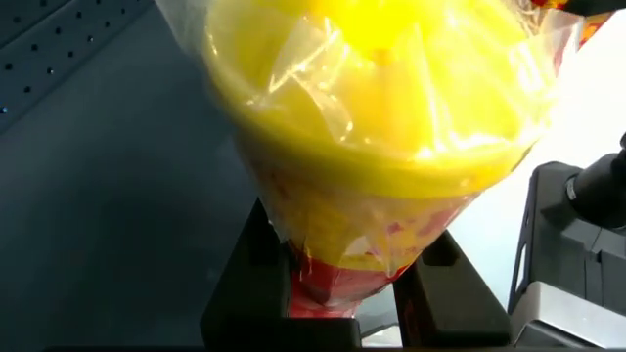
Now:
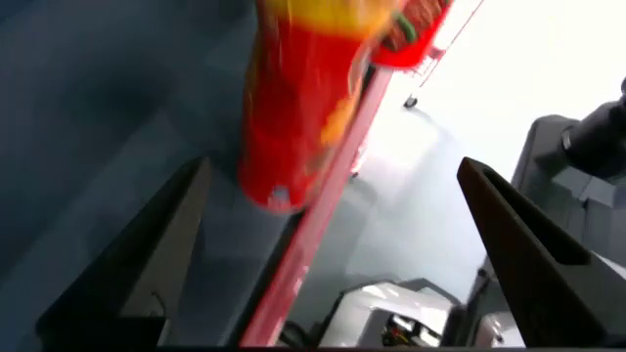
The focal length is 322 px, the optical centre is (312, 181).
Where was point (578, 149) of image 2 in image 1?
[583, 199]
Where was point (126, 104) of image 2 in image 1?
[130, 223]
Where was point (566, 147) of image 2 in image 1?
[571, 197]
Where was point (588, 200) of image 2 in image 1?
[601, 253]
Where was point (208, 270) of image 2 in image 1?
out of view
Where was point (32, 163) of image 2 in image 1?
[29, 310]
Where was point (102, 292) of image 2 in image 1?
on the gripper
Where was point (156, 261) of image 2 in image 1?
on the gripper
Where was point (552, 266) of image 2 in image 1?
on the gripper
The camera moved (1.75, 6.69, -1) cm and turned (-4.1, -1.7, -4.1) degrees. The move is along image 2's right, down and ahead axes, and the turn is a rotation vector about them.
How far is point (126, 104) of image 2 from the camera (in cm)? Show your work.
Same point in image 1: (130, 223)
Lens distortion: small
Without the rotation = (130, 223) rotated by (4.1, 1.7, 4.1) degrees = (142, 187)
Disparity in y = 187 - 104 = 83 px
Pixels from centre = 187 - 181 = 6 px
Depth = (focal length * move down - pixels from centre * move ahead) / disparity = (322 * 6.69 - 6 * (-1)) / 83 = (2154.18 - (-6)) / 83 = 2160.18 / 83 = 26.0 cm
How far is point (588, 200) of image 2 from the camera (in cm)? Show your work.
Same point in image 1: (601, 253)
Lens distortion: small
Without the rotation = (601, 253) rotated by (4.1, 1.7, 4.1) degrees = (609, 252)
Disparity in y = 252 - 200 = 52 px
Pixels from centre = 252 - 181 = 71 px
Depth = (focal length * move down - pixels from centre * move ahead) / disparity = (322 * 6.69 - 71 * (-1)) / 52 = (2154.18 - (-71)) / 52 = 2225.18 / 52 = 42.8 cm
